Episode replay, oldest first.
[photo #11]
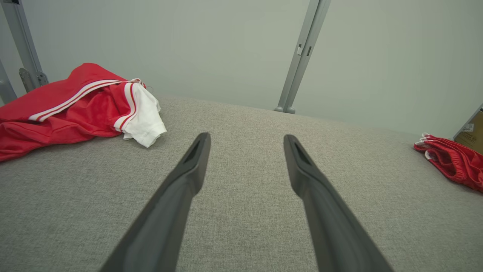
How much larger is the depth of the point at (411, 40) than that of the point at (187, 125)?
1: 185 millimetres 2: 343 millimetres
2
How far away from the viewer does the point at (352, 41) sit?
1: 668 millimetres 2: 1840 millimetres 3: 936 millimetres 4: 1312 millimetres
1
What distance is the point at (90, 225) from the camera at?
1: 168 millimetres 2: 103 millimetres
1
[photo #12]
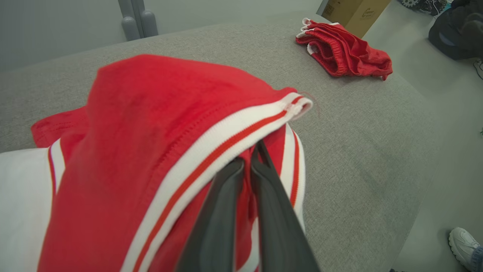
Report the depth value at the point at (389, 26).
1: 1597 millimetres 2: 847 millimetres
1
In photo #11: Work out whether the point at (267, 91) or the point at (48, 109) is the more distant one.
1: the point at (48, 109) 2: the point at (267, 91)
2
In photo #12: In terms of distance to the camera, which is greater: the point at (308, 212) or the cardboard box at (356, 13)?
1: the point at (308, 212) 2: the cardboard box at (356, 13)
2
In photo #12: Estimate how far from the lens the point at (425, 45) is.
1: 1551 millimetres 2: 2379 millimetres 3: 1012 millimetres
1
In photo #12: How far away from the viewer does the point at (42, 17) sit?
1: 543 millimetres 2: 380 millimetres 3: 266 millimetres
2
